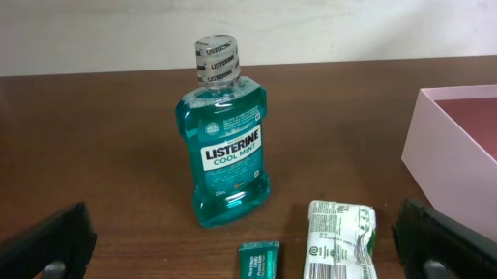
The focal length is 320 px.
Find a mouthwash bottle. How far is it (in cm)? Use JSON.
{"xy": [220, 111], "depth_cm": 23.8}
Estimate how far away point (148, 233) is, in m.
0.294
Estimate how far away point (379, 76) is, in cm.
55.4
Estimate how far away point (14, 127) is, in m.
0.471
